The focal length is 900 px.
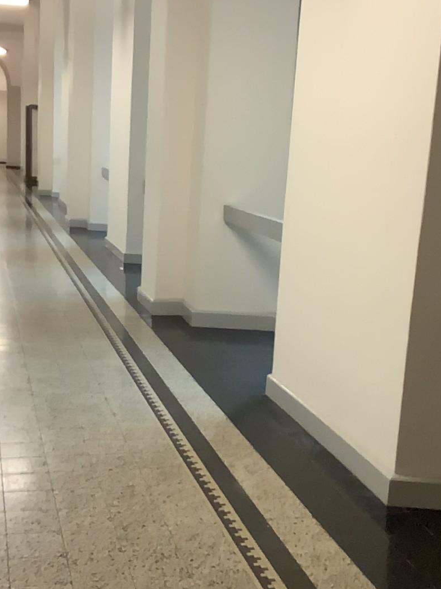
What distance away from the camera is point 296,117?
472 cm

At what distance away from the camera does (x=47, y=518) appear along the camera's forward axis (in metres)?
3.38

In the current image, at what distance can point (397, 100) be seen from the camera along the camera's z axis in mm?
3782

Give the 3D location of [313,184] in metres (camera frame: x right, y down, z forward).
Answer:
(0.46, -0.55, 4.61)

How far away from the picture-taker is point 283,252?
4.83m

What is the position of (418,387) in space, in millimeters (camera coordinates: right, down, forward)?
(793, 376, 3653)

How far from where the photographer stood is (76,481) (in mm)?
3775

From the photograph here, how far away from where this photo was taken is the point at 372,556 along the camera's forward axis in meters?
3.24

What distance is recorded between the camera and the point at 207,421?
463 centimetres

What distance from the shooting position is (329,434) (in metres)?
4.44

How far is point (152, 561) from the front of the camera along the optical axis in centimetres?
310
